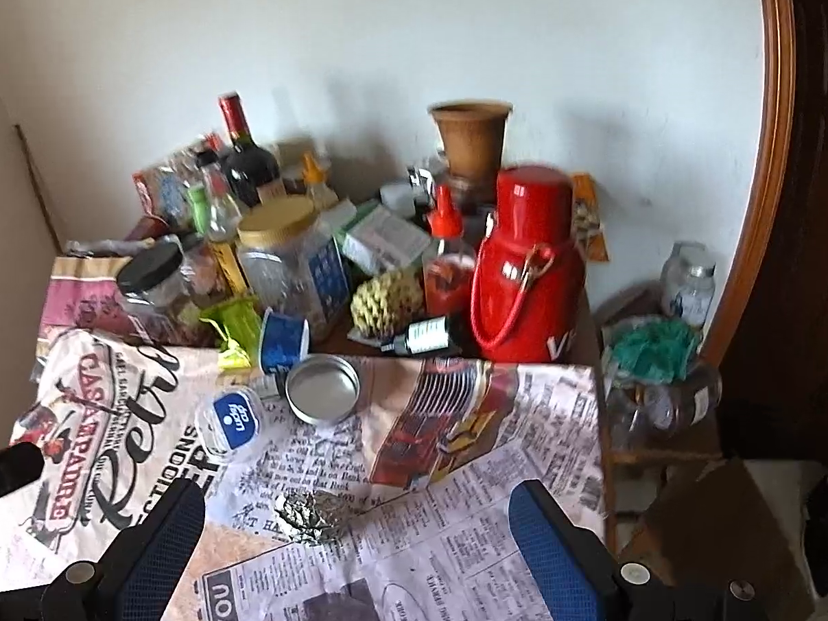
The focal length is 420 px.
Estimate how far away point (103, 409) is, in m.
0.511
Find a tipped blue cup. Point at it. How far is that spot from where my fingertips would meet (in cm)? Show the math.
Where the fingertips would meet: at (355, 490), depth ≈ 12.9 cm
Tipped blue cup: at (284, 340), depth ≈ 43.9 cm
Forward = object depth − fingertip depth = 43.9 − 12.9 = 31.0 cm
Right of the fingertips ≈ -7.2 cm
Down from the fingertips ≈ -7.3 cm
Straight-line distance = √(forward² + right² + down²) = √(31.0² + (-7.2)² + (-7.3)²) = 32.7 cm
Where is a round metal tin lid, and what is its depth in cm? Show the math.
Location: (323, 389)
Opposite edges: (285, 390), (360, 390)
Apparent size = 360 − 285 = 75 px
Physical size ≈ 7.7 cm
Distance from the camera = focal length × physical size / apparent size = 420 × 7.7 / 75 = 43.1 cm
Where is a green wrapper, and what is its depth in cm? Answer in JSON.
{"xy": [234, 327], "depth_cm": 46.1}
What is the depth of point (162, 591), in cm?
8.3
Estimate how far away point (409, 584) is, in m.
0.293
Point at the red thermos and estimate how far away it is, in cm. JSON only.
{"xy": [524, 271], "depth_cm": 30.4}
